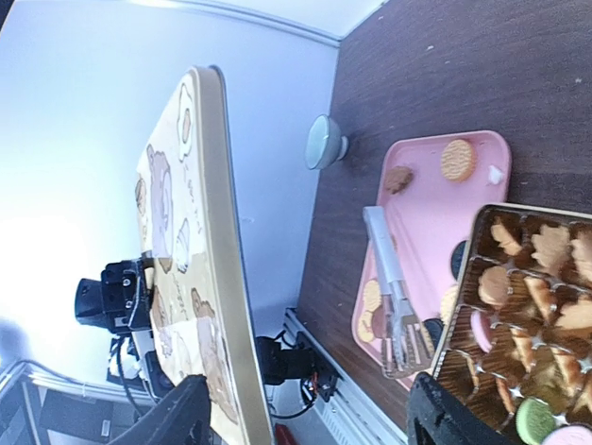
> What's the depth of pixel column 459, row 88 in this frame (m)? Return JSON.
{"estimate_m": 0.337}
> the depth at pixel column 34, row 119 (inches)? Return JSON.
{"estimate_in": 22.2}
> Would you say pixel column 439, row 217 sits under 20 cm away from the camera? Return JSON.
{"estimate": false}
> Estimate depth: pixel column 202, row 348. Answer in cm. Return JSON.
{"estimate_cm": 13.5}
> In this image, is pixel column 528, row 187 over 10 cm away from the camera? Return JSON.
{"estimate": true}
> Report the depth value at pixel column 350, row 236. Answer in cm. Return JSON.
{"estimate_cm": 56.2}
